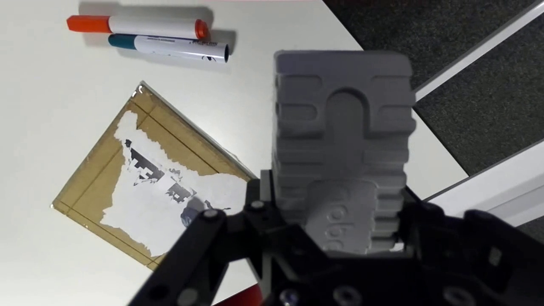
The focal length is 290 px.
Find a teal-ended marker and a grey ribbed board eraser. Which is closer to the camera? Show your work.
Teal-ended marker: pixel (193, 49), depth ≈ 28.0 cm
Grey ribbed board eraser: pixel (344, 123), depth ≈ 12.1 cm
Compare the depths: 12.1 < 28.0
Closer: grey ribbed board eraser
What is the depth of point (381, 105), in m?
0.118
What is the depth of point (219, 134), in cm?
35.0
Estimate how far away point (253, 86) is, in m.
0.310
